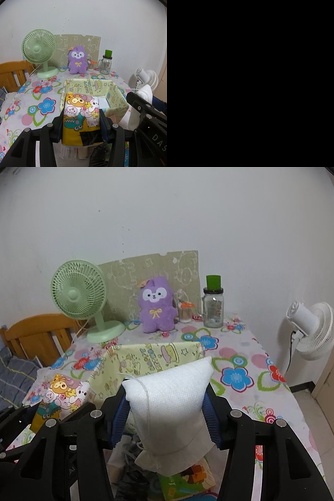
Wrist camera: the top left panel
the cartoon-animal packet at (81, 113) depth value	9.4 centimeters.
Euclidean the cartoon-animal packet at (81, 113)–the yellow cartoon-print fabric bin at (94, 88)	23.6 centimeters.
the yellow cartoon-print fabric bin at (94, 88) distance from viewpoint	32.4 centimeters.
depth difference (point (18, 59) farther than point (81, 107))	41.9 centimeters.
